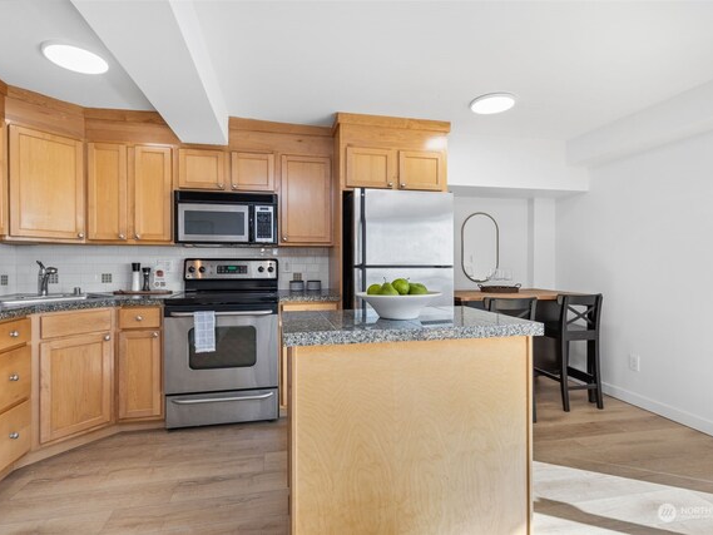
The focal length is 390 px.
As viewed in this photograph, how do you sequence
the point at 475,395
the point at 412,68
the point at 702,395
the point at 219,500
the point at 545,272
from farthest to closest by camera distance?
the point at 545,272 → the point at 702,395 → the point at 412,68 → the point at 219,500 → the point at 475,395

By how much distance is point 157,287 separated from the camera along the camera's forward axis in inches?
125

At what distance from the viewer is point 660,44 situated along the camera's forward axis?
2.08m

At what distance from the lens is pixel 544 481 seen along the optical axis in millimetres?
2052

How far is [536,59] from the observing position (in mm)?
2211

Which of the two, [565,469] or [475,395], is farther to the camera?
[565,469]

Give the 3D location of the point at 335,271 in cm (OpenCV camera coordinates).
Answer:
(-18, 3, 316)

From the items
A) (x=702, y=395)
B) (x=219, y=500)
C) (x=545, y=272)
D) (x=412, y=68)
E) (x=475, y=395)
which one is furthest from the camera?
(x=545, y=272)

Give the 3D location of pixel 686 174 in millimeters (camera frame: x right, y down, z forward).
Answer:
(2374, -668, 2848)

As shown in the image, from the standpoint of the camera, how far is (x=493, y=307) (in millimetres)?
2892

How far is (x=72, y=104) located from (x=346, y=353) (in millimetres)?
2798

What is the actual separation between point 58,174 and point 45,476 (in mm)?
1897

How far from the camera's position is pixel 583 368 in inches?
152

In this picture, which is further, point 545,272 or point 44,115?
point 545,272

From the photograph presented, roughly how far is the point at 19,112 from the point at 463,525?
3350 mm

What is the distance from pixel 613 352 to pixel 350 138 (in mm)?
2929

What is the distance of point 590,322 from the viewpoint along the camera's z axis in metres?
3.19

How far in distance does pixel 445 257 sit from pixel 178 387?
214 cm

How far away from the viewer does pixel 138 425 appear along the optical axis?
2671 millimetres

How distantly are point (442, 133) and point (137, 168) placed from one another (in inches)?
94.5

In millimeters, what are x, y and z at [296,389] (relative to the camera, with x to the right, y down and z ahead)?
(-196, 394, 1254)

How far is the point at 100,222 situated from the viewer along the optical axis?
284 cm
